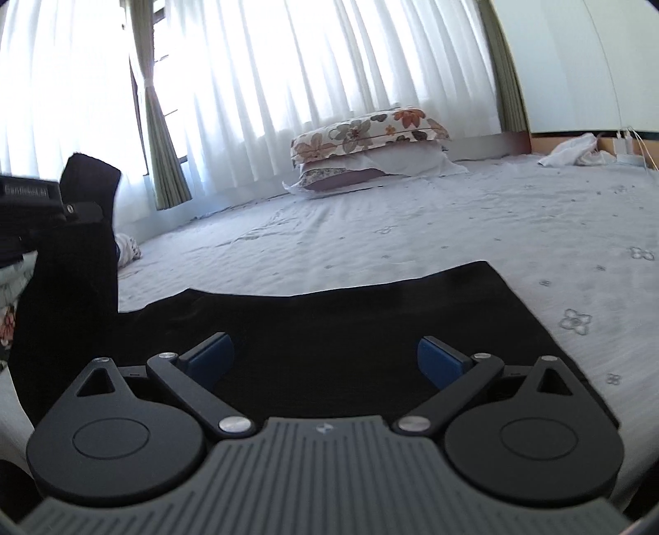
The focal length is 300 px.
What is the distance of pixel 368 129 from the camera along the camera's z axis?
48.70 inches

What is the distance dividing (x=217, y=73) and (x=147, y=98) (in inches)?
19.40

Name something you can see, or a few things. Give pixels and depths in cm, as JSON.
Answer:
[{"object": "bed", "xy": [412, 231], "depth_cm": 52.8}, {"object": "curtains", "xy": [288, 62], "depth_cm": 154.2}, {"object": "pants", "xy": [330, 325], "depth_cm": 27.4}]

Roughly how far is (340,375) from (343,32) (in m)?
1.883

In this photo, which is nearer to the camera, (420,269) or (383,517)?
(383,517)

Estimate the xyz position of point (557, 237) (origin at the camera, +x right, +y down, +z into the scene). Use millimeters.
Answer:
(327, -34, 347)

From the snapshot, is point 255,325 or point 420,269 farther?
point 420,269

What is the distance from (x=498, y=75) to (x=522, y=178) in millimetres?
1134

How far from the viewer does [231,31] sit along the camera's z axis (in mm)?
1484

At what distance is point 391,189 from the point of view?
1.100 metres

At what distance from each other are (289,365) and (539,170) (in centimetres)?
103.2

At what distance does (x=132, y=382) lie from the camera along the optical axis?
0.237 feet

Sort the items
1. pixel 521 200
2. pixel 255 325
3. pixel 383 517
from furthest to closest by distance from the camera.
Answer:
pixel 521 200
pixel 255 325
pixel 383 517

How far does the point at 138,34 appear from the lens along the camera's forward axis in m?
1.368

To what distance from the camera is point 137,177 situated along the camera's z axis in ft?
5.229

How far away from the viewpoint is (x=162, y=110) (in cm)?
167.1

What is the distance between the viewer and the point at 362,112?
1.596 m

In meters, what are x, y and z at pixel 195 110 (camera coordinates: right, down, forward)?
(-0.846, -0.962, 1.671)
